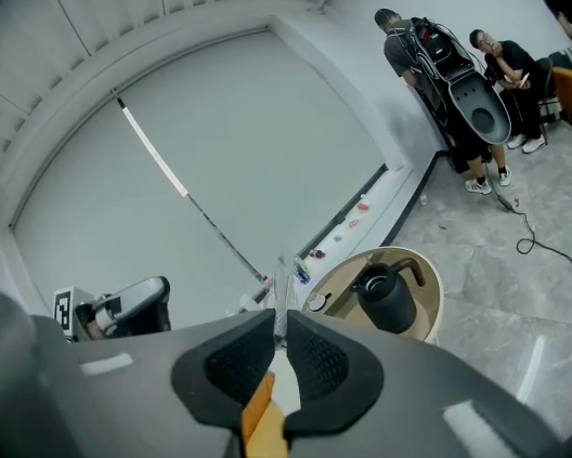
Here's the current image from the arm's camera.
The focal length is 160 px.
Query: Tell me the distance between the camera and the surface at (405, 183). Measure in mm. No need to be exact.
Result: roughly 1395 millimeters
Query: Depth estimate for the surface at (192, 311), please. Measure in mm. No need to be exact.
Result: roughly 990 millimeters
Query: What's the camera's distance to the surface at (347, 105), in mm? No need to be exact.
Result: roughly 1436 millimeters
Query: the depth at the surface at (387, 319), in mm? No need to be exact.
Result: roughly 355 millimeters
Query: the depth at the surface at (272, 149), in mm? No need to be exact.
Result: roughly 1179 millimeters
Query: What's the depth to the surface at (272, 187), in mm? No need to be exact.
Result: roughly 1179 millimeters
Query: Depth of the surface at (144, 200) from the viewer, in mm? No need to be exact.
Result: roughly 890 millimeters
